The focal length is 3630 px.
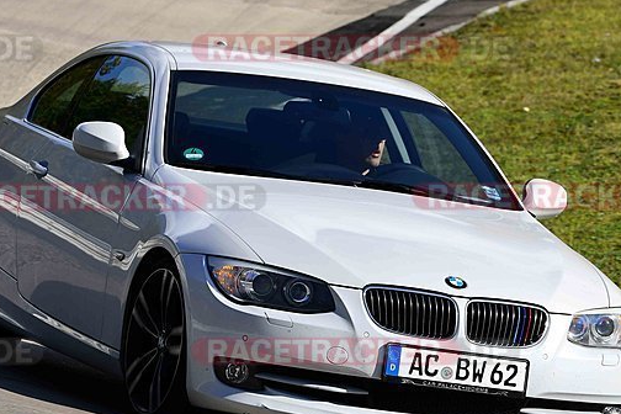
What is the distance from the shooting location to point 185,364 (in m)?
13.9

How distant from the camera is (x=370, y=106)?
16.9m

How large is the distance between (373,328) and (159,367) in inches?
47.7

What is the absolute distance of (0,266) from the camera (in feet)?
57.7

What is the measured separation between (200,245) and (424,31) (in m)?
29.3

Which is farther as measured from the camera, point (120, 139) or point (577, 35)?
point (577, 35)

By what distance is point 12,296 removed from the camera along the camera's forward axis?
17.3 meters

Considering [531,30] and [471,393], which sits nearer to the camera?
[471,393]

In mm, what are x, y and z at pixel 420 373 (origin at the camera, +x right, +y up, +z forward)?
(413, -626, 13587)

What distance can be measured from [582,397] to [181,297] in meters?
1.65

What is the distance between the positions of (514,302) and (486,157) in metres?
3.52

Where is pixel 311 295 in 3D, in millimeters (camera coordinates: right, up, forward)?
(2, -330, 13569)

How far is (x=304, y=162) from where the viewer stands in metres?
15.9

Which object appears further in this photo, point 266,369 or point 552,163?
point 552,163

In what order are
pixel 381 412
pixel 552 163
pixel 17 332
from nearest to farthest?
1. pixel 381 412
2. pixel 17 332
3. pixel 552 163

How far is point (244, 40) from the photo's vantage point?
133 ft

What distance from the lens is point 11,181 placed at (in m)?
17.5

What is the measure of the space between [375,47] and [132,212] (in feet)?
85.5

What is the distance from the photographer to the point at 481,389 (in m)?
13.7

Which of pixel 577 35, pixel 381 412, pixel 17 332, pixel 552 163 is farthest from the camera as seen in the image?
pixel 577 35

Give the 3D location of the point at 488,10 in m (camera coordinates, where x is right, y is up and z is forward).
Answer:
(2.23, 2.46, 45.49)

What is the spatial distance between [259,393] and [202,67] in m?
3.26

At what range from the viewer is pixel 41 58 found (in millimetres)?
38260
